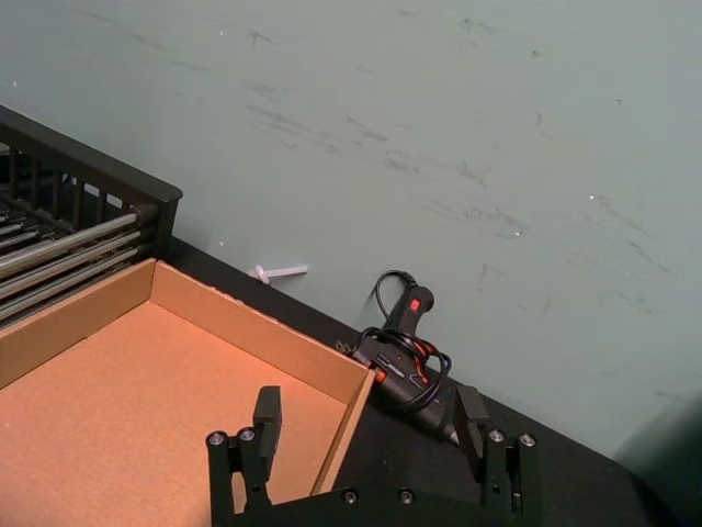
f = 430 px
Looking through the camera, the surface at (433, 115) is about 358 millimeters away.
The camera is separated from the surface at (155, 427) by 265 millimeters.
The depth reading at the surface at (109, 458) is 239 millimeters.
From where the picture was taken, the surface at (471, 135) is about 354 millimeters away.
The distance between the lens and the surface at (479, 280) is 392 millimeters.
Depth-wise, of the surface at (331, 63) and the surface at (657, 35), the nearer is the surface at (657, 35).
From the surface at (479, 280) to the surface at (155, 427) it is 283 millimeters.
